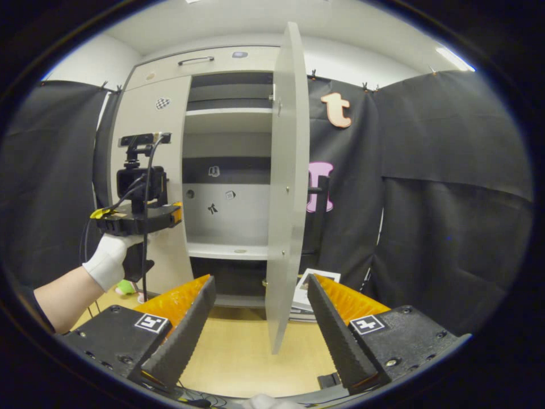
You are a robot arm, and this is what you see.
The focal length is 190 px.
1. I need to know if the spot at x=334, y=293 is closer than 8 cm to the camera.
no
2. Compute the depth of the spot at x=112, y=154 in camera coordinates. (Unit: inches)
It's 14.2 in away.
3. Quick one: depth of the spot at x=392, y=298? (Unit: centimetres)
86.4 cm.
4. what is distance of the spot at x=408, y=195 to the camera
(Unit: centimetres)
Looks like 82.4 cm.
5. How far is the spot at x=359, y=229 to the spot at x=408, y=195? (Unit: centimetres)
My estimate is 41.6 cm.
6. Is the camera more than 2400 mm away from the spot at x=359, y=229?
no
